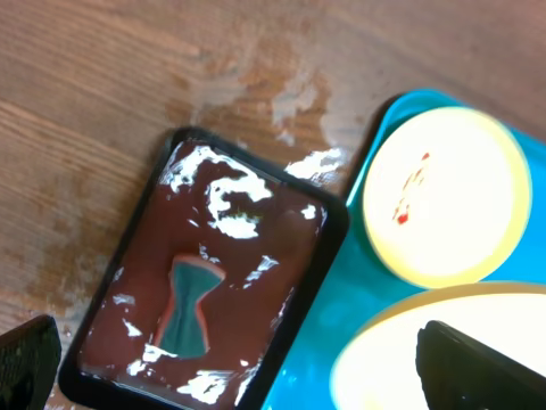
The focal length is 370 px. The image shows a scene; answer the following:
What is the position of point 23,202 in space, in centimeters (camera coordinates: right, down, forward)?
(-23.2, -0.3, 32.2)

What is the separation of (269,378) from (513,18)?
0.466 m

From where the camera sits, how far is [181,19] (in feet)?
1.125

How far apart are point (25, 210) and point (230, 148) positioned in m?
0.201

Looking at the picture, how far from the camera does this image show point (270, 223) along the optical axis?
1.226ft

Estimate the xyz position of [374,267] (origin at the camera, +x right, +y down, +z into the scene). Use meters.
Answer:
(0.108, 0.067, 0.407)

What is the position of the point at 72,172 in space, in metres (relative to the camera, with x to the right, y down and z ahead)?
(-0.189, -0.030, 0.330)

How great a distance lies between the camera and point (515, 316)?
0.225 metres

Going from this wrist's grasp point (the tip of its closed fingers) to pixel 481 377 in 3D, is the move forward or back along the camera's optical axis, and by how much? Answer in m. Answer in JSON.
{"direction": "back", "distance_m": 0.021}

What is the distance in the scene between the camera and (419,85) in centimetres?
40.4

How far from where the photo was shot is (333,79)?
1.253 feet

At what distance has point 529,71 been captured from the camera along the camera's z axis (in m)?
0.433

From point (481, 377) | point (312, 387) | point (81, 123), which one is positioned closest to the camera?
point (481, 377)

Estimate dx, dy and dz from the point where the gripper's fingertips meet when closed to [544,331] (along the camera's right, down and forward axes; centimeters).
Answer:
(16.9, 4.1, 13.7)

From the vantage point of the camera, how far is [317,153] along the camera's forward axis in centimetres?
38.4

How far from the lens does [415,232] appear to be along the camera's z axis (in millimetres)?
412

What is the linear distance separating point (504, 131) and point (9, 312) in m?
0.534

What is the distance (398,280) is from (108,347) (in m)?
0.310

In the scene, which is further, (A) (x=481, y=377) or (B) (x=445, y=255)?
(B) (x=445, y=255)

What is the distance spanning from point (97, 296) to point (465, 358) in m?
0.342

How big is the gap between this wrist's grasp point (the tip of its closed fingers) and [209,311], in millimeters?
287

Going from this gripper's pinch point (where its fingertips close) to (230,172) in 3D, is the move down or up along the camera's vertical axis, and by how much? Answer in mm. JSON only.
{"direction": "up", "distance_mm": 66}

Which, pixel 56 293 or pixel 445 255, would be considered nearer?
pixel 56 293

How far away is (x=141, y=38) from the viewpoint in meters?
0.336

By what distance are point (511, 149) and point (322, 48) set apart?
232 mm

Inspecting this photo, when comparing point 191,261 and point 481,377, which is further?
point 191,261

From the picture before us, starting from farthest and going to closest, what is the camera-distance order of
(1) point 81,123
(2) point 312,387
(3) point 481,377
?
(2) point 312,387
(1) point 81,123
(3) point 481,377
